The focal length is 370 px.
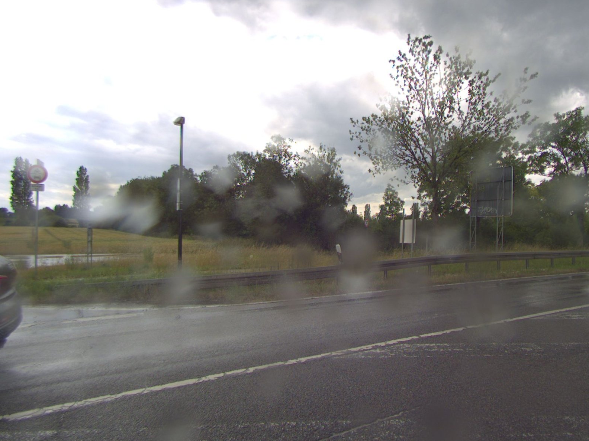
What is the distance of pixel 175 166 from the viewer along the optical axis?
5935cm

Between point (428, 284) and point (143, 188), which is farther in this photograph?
point (143, 188)

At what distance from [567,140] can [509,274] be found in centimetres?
2053

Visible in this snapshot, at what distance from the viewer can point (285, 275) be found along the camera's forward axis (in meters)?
9.27

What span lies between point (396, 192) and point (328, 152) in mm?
8667

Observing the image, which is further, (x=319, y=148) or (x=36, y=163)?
(x=319, y=148)

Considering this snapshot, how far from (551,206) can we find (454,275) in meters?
41.9

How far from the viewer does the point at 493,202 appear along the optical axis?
2091cm

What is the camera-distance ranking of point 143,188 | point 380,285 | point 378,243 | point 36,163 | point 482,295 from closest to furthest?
point 482,295 < point 380,285 < point 36,163 < point 378,243 < point 143,188

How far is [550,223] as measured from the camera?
5175 cm

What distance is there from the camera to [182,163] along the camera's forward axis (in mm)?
59273

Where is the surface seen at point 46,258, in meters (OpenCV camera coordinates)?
(-2.39, 0.36, 3.58)

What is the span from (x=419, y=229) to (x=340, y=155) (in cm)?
1133

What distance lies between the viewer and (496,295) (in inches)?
323

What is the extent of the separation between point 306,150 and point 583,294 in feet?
105

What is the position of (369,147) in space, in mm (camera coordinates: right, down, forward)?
(4646, -4364, 22662)

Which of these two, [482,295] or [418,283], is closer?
[482,295]

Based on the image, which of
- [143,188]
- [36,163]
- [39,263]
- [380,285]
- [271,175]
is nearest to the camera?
[39,263]

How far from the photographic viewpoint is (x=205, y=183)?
53.3 meters

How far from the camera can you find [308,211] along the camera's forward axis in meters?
35.7

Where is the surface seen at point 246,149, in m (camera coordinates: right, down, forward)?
(-6.29, -8.91, 48.21)

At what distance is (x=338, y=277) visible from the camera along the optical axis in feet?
32.9

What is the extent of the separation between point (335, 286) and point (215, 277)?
2948 millimetres
